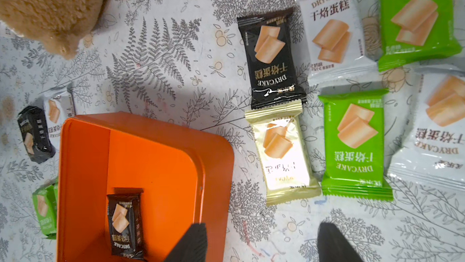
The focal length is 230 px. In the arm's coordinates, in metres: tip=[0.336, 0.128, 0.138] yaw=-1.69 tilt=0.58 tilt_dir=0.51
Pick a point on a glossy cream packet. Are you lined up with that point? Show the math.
Glossy cream packet: at (290, 182)
Going straight down, the gripper lands at: (308, 169)
Gap right in the image ≈ -0.016 m
Gap up in the image ≈ -0.013 m
Image right, in the arm's axes = (cos(yaw), sin(yaw)) = (cos(-1.69), sin(-1.69)) = (-0.119, -0.993)
Image up, in the arm's axes = (-sin(yaw), cos(yaw)) = (0.993, -0.119)
Move = gap right × image right + gap up × image up = -0.016 × (-0.119, -0.993) + (-0.013) × (0.993, -0.119) = (-0.011, 0.017) m
New position = tip + move = (0.336, 0.128) + (-0.011, 0.017) = (0.325, 0.145) m
Distance to move = √((-0.011)² + 0.017²) = 0.02025 m
Lined up (within 0.02 m)? 0.02025 ≥ 0.02, so no
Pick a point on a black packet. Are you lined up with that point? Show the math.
Black packet: at (273, 77)
Going straight down, the gripper lands at: (308, 169)
Gap right in the image ≈ -0.031 m
Gap up in the image ≈ 0.074 m
Image right, in the arm's axes = (cos(yaw), sin(yaw)) = (cos(-1.69), sin(-1.69)) = (-0.119, -0.993)
Image up, in the arm's axes = (-sin(yaw), cos(yaw)) = (0.993, -0.119)
Move = gap right × image right + gap up × image up = -0.031 × (-0.119, -0.993) + 0.074 × (0.993, -0.119) = (0.077, 0.022) m
New position = tip + move = (0.336, 0.128) + (0.077, 0.022) = (0.413, 0.150) m
Distance to move = √(0.077² + 0.022²) = 0.080 m
Lined up (within 0.02 m)? 0.080 ≥ 0.02, so no
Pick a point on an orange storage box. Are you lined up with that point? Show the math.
Orange storage box: at (120, 150)
Going straight down, the gripper lands at: (308, 169)
Gap right in the image ≈ -0.244 m
Gap up in the image ≈ -0.006 m (as if seen from straight overhead; perspective puts the point's pixel above the landing spot)
Image right, in the arm's axes = (cos(yaw), sin(yaw)) = (cos(-1.69), sin(-1.69)) = (-0.119, -0.993)
Image up, in the arm's axes = (-sin(yaw), cos(yaw)) = (0.993, -0.119)
Move = gap right × image right + gap up × image up = -0.244 × (-0.119, -0.993) + (-0.006) × (0.993, -0.119) = (0.023, 0.243) m
New position = tip + move = (0.336, 0.128) + (0.023, 0.243) = (0.359, 0.371) m
Distance to move = √(0.023² + 0.243²) = 0.244 m
Lined up (within 0.02 m)? 0.244 ≥ 0.02, so no
